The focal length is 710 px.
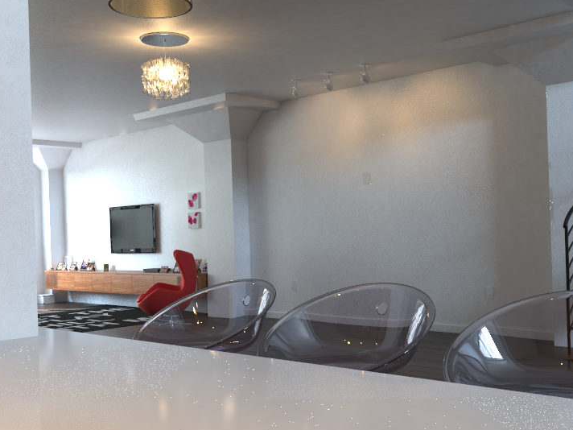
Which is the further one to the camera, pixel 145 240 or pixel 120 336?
pixel 145 240

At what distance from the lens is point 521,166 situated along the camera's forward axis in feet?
24.4

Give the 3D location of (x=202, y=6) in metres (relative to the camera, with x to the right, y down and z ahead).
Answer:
(-0.66, -1.64, 5.67)

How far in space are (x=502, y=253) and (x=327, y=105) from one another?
121 inches

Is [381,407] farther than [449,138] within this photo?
No

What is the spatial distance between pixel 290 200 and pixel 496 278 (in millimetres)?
3177

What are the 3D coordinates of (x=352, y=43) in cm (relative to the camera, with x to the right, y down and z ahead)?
(64, -165, 692)

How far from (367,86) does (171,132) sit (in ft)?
13.0

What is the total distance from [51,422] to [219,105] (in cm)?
841

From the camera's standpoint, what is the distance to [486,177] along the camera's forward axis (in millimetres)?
7721

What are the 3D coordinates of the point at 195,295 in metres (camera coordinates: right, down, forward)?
(-0.35, 0.30, 2.72)

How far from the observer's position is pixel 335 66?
785 cm

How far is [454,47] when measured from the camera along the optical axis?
22.5ft

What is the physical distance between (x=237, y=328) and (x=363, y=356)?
0.62m

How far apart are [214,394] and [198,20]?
5052mm

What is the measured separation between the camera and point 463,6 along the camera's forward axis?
5.84 metres

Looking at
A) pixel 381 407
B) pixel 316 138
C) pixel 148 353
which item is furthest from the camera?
pixel 316 138

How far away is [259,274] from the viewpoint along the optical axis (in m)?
10.2

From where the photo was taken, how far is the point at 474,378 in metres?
1.70

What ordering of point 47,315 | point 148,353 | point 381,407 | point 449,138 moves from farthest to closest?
point 47,315 > point 449,138 > point 148,353 > point 381,407

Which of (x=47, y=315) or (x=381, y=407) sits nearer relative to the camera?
(x=381, y=407)

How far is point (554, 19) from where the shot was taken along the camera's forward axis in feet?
20.3

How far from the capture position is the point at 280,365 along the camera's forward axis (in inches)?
68.6
